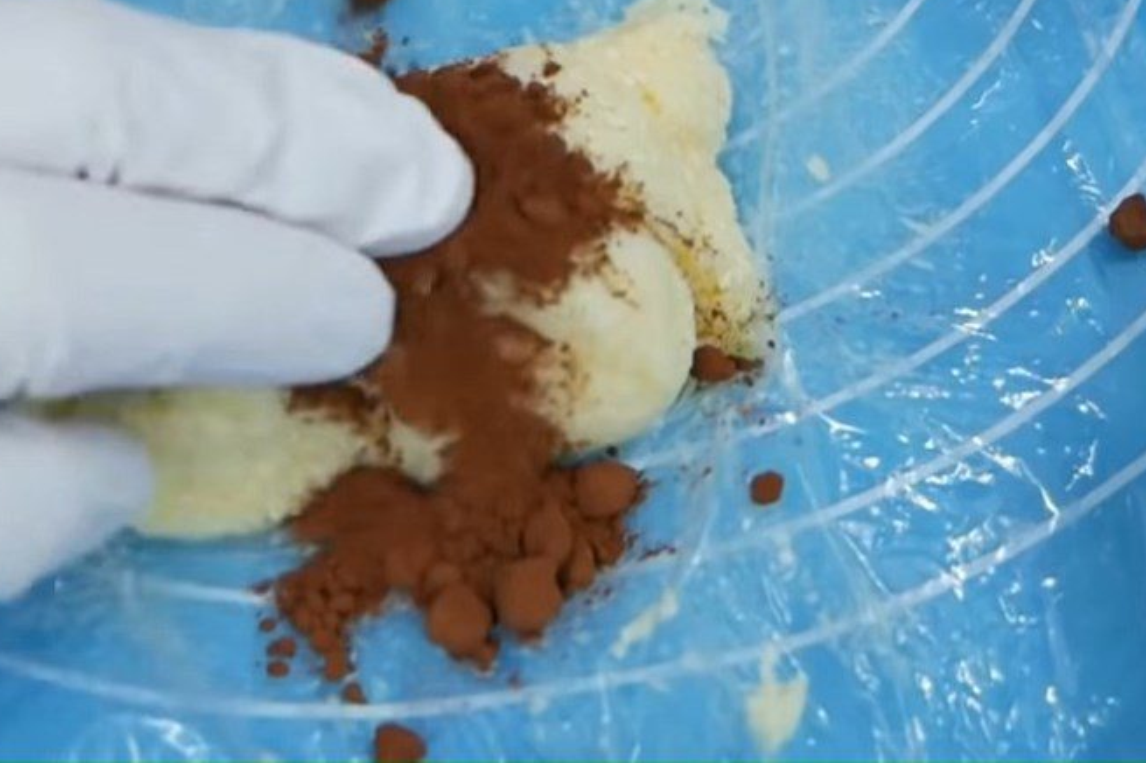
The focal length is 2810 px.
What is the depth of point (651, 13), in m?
0.374
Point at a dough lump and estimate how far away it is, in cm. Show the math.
Position in the image: (586, 321)
Endpoints: (151, 531), (728, 121)
Span in the image = sqrt((728 - 151)**2 + (531 - 121)**2) = 708 px
Physical span ~ 8.4 cm
Distance from the camera = focal length * physical span / span in the image = 2810 * 8.4 / 708 = 33.3 cm
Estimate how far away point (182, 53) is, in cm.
31.6
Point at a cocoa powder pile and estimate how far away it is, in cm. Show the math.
Position in the image: (475, 403)
Endpoints: (433, 639), (532, 88)
Span in the image = sqrt((532 - 433)**2 + (639 - 88)**2) = 560 px
Physical span ~ 6.5 cm
Distance from the camera = focal length * physical span / span in the image = 2810 * 6.5 / 560 = 32.6 cm
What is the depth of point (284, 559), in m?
0.332
